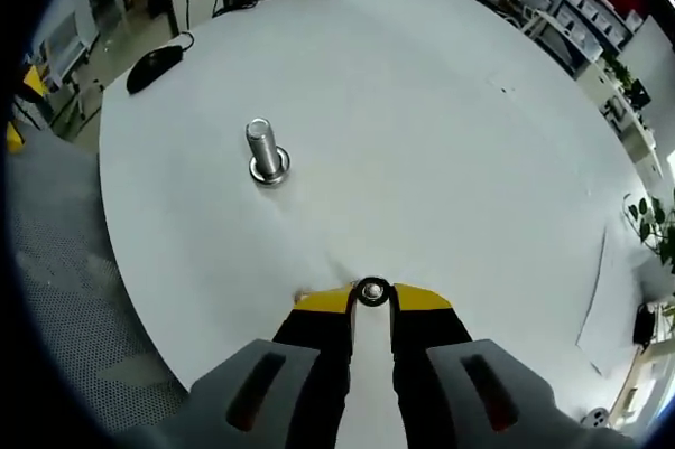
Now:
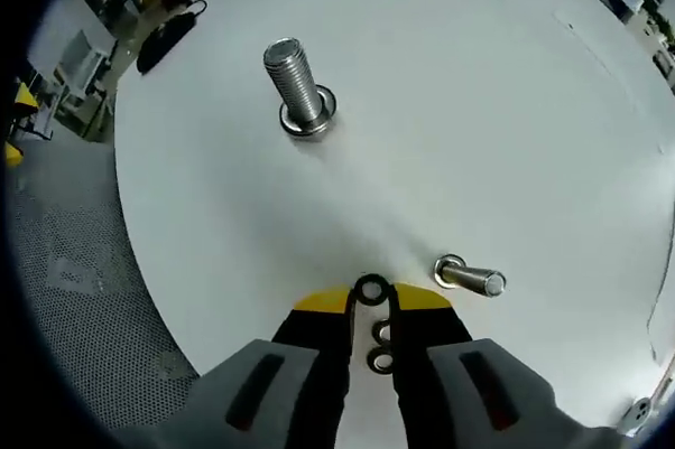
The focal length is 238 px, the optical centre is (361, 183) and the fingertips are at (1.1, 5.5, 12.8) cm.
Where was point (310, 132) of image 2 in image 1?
[270, 182]
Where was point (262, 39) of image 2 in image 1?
[236, 93]
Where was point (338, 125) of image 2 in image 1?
[292, 177]
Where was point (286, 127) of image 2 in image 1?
[253, 175]
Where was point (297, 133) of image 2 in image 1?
[261, 181]
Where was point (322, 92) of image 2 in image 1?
[281, 152]
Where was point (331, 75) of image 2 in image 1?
[290, 126]
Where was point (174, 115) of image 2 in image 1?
[159, 143]
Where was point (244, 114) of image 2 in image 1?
[220, 158]
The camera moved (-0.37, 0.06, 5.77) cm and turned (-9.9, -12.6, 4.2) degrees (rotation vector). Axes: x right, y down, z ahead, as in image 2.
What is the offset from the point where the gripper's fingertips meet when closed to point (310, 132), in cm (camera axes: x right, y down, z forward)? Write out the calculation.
Match in image 1: (270, 182)
Lens distortion: too large to triangulate
Depth: about 13.5 cm
Right of the camera: about -3.0 cm
Down from the camera: about -3.0 cm
From the fingertips = (right, down, depth) - fingertips = (-3.0, -3.0, 13.5) - (1.1, 5.5, 12.8) = (-4.1, -8.5, 0.7) cm
Between the fingers? no
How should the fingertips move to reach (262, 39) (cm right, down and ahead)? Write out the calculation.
Match in image 1: (236, 93)
Lens distortion: too large to triangulate
Depth: about 18.3 cm
Right of the camera: about -9.5 cm
Down from the camera: about -13.8 cm
From the fingertips = (right, down, depth) - fingertips = (-9.5, -13.8, 18.3) - (1.1, 5.5, 12.8) = (-10.6, -19.3, 5.5) cm
Between the fingers? no
